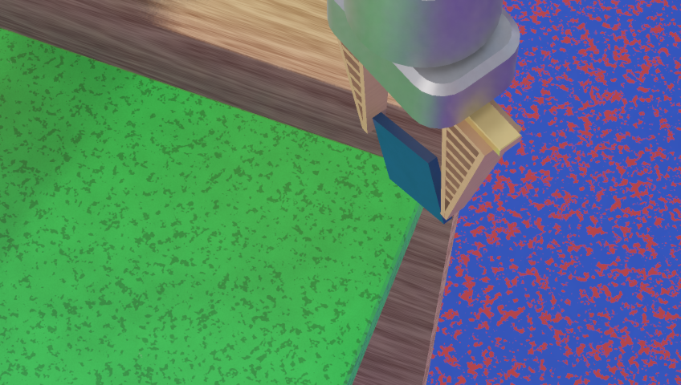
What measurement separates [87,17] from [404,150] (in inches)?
13.19

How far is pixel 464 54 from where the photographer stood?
0.79 meters

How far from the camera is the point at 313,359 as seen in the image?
1027 millimetres

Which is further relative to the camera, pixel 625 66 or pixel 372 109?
pixel 625 66

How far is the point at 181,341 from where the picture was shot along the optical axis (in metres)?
1.03

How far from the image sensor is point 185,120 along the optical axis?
3.621 ft

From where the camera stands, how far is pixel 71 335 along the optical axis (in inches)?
40.55

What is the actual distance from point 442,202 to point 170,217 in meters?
0.22

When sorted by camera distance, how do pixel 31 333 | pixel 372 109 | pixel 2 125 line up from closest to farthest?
pixel 372 109
pixel 31 333
pixel 2 125

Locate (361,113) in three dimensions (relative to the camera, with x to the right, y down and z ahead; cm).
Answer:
(1.1, -4.2, 94.3)

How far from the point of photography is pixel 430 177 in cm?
92.2

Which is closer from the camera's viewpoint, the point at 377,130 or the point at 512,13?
the point at 377,130

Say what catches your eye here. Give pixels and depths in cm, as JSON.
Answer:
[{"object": "tile", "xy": [410, 165], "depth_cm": 93.7}]

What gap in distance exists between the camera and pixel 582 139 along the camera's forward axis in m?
1.83

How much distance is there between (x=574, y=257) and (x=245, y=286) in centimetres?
76.7

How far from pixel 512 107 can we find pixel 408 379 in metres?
0.45

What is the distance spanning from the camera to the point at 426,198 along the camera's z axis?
0.95 m

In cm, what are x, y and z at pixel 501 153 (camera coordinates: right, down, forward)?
(7.5, -1.8, 81.6)
